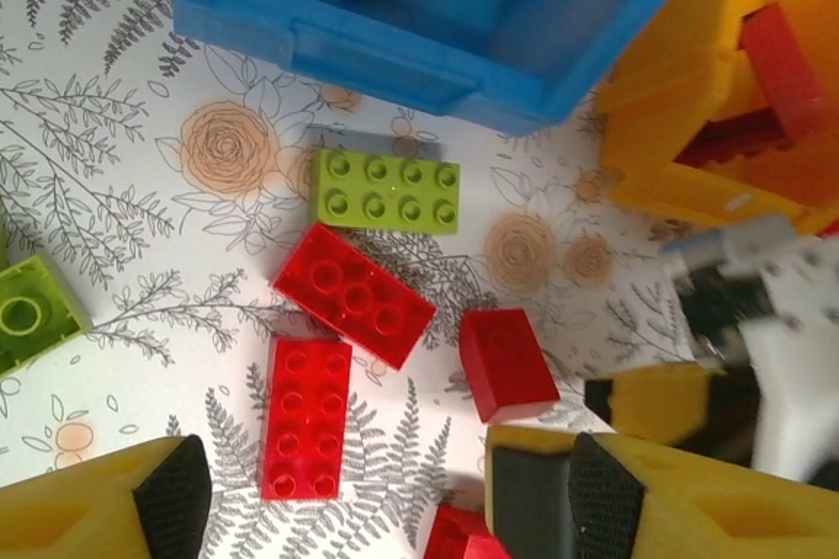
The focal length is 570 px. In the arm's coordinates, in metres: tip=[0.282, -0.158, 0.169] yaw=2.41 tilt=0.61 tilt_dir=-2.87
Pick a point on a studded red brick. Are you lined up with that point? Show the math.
Studded red brick: at (305, 396)
Going straight down, the gripper lands at: (256, 356)
Error right in the image ≈ 0.017 m
Error up in the image ≈ -0.016 m
Image right, in the arm's axes = (cos(yaw), sin(yaw)) = (cos(2.41), sin(2.41)) = (-0.744, 0.668)
Image up, in the arm's axes = (-sin(yaw), cos(yaw)) = (-0.668, -0.744)
Move = error right * image right + error up * image up = 0.017 * (-0.744, 0.668) + (-0.016) * (-0.668, -0.744) = (-0.002, 0.023) m
New position = tip + move = (0.282, -0.158) + (-0.002, 0.023) = (0.280, -0.135) m
Distance to move = sqrt((-0.002)^2 + 0.023^2) = 0.023 m
Lined up (within 0.02 m)? 0.023 >= 0.02, so no
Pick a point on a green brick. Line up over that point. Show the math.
Green brick: at (388, 189)
Going straight down, the gripper lands at: (256, 356)
Error right in the image ≈ 0.053 m
Error up in the image ≈ 0.069 m
Image right, in the arm's axes = (cos(yaw), sin(yaw)) = (cos(2.41), sin(2.41)) = (-0.744, 0.668)
Image up, in the arm's axes = (-sin(yaw), cos(yaw)) = (-0.668, -0.744)
Move = error right * image right + error up * image up = 0.053 * (-0.744, 0.668) + 0.069 * (-0.668, -0.744) = (-0.086, -0.016) m
New position = tip + move = (0.282, -0.158) + (-0.086, -0.016) = (0.196, -0.174) m
Distance to move = sqrt((-0.086)^2 + (-0.016)^2) = 0.087 m
Lined up to begin with (within 0.02 m)? 0.087 >= 0.02, so no
